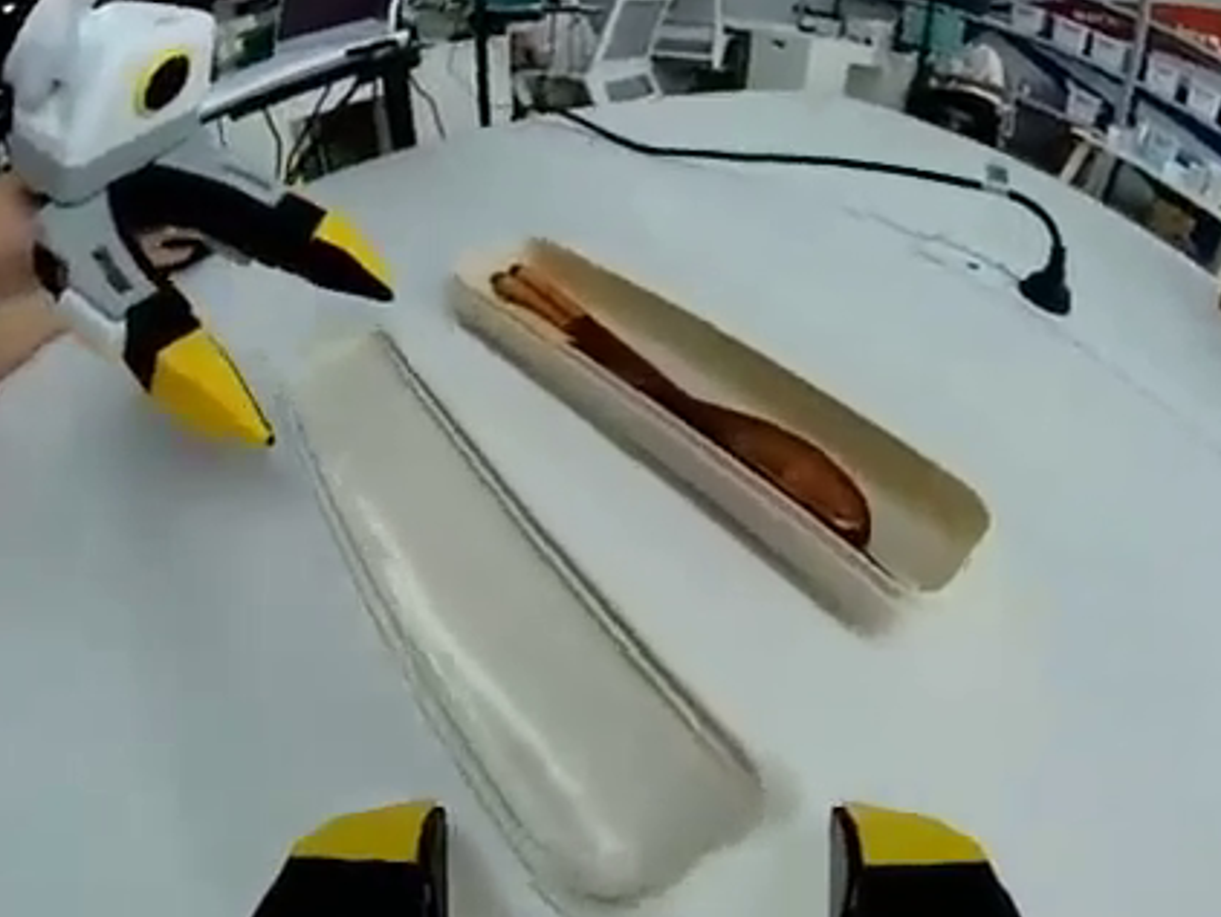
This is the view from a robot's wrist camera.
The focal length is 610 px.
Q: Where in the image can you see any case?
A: (811, 397)
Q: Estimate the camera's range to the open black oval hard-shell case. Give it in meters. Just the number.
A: Not in view.
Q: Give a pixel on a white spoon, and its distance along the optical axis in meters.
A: White spoon not visible.
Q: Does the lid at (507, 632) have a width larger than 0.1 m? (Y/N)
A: N.
